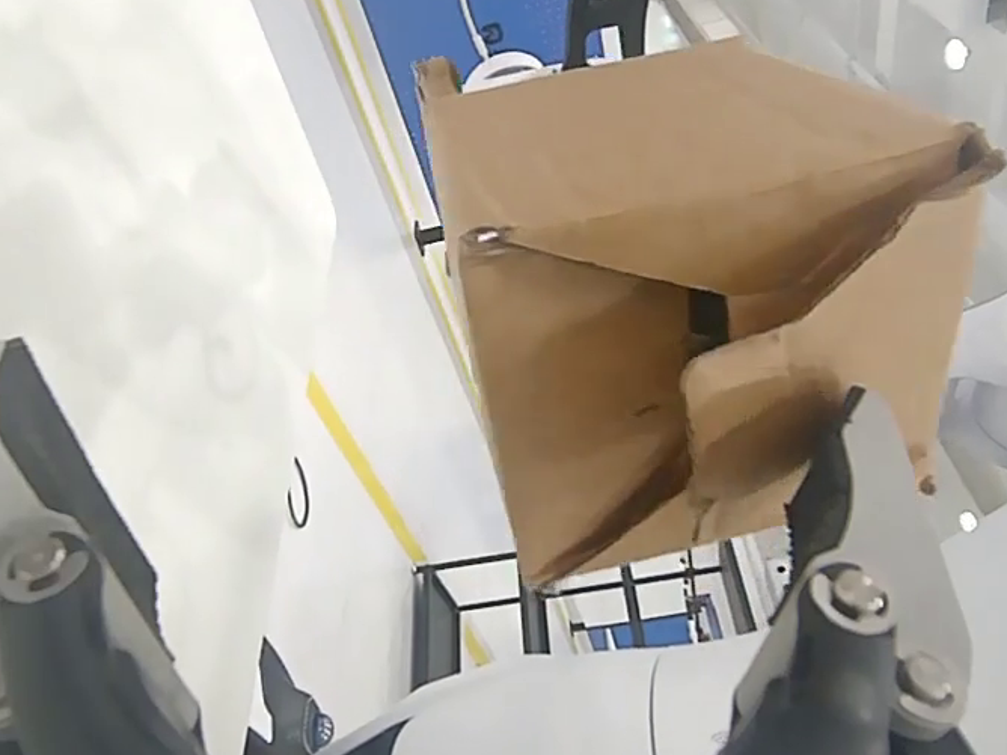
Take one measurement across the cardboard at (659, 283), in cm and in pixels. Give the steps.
Real size ≈ 8.4 cm
Endpoints: (468, 326), (979, 213)
Size in pixels = sqrt((979 - 468)^2 + (326 - 213)^2) = 523 px
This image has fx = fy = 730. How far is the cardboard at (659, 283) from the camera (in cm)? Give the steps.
Distance from the camera = focal length * real size / size in pixels = 730 * 8.4 / 523 = 11.7 cm
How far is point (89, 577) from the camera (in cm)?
7.6
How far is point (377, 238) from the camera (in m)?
3.000
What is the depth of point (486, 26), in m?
2.937
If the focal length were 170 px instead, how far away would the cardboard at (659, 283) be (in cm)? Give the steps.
Distance from the camera = focal length * real size / size in pixels = 170 * 8.4 / 523 = 2.7 cm
